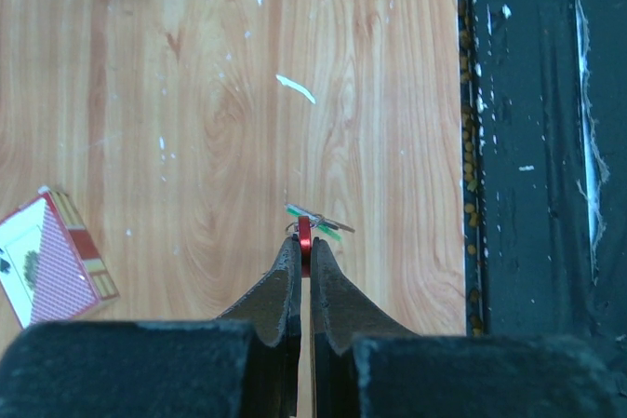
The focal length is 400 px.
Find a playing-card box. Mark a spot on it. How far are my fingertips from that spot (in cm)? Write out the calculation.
Where the fingertips would meet: pixel (307, 247), depth: about 14.9 cm
Playing-card box: pixel (39, 248), depth: about 28.2 cm
Ahead = object depth - fingertip depth = 28.2 - 14.9 = 13.3 cm
Right of the fingertips: about -19.1 cm
Down from the fingertips: about 1.7 cm
Total distance = sqrt(ahead^2 + right^2 + down^2) = sqrt(13.3^2 + (-19.1)^2 + 1.7^2) = 23.3 cm
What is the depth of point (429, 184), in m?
0.27
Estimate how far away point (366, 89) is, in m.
0.27
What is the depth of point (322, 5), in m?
0.28
